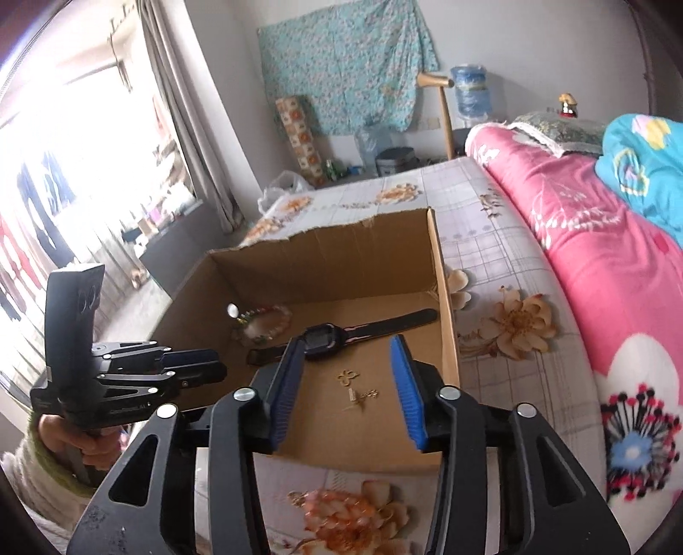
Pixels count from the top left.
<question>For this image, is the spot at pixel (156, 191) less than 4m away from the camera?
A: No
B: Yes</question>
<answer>B</answer>
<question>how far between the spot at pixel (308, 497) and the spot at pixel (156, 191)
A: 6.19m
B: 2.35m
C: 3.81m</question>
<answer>B</answer>
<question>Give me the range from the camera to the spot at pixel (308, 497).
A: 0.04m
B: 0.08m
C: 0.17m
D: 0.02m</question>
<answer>C</answer>
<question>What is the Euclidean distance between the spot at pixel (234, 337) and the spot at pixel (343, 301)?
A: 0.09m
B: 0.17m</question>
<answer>B</answer>
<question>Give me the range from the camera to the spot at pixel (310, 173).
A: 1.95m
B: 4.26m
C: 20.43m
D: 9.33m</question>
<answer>A</answer>
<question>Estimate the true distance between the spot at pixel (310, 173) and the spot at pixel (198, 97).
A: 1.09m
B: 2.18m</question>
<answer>A</answer>
